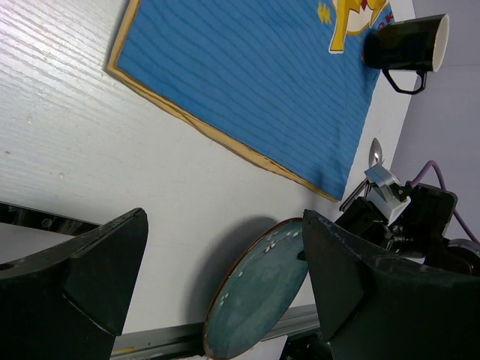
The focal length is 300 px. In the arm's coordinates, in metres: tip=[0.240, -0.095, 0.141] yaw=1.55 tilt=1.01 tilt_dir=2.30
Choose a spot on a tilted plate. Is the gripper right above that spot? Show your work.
Tilted plate: at (255, 301)
Where the gripper would land: (105, 175)
Gap right in the image ≈ 0.179 m
Gap up in the image ≈ -0.211 m
Image right, in the arm's axes = (cos(yaw), sin(yaw)) = (cos(1.55), sin(1.55)) = (0.021, 1.000)
Image up, in the arm's axes = (-sin(yaw), cos(yaw)) = (-1.000, 0.021)
Move = gap right × image right + gap up × image up = 0.179 × (0.021, 1.000) + (-0.211) × (-1.000, 0.021) = (0.215, 0.175) m
Goal = tip + move = (0.240, -0.095) + (0.215, 0.175) = (0.455, 0.080) m
Distance to move = √(0.215² + 0.175²) = 0.277 m
Lined up (within 0.02 m)? 0.277 ≥ 0.02, so no
